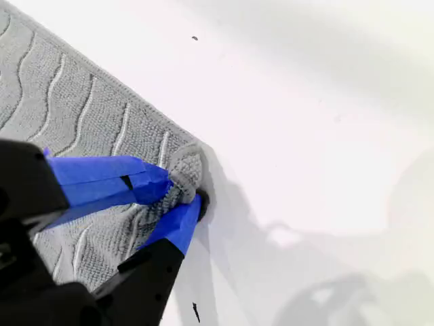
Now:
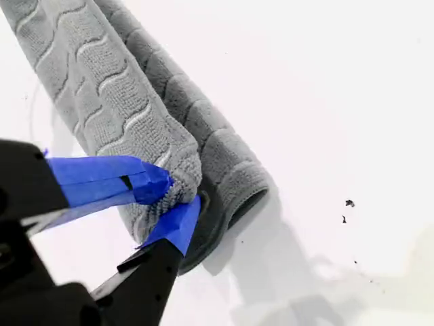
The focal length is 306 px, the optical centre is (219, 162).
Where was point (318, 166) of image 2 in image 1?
out of view
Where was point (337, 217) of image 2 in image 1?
out of view
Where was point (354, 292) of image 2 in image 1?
out of view
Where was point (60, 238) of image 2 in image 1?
out of view
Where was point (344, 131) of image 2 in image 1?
out of view
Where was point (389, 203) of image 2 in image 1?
out of view
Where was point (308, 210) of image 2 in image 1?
out of view
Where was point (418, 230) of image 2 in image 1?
out of view
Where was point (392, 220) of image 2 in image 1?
out of view
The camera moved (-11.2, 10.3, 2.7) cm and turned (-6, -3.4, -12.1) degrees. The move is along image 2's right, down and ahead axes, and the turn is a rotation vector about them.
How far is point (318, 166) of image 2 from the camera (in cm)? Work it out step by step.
Same point in image 1: out of view, so can't triangulate
Depth by eye ≈ 15.6 cm
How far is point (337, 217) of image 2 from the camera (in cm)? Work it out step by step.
Same point in image 1: out of view, so can't triangulate
Depth by eye ≈ 15.3 cm
